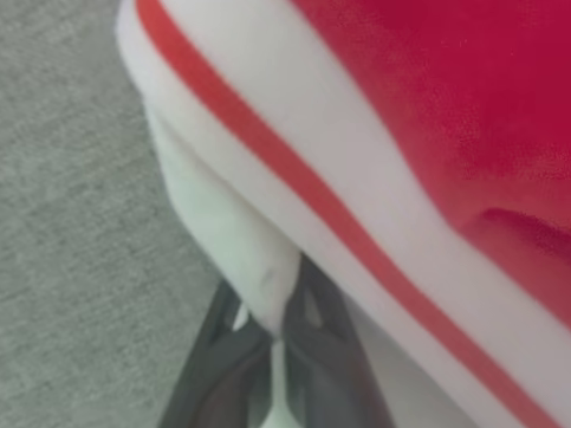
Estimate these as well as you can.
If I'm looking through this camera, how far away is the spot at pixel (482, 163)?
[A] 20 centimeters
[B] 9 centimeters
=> [B]
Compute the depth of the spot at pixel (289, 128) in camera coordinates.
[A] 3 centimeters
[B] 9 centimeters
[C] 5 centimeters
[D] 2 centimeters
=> [B]
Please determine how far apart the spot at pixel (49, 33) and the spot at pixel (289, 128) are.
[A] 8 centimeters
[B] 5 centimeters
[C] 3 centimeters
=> [B]
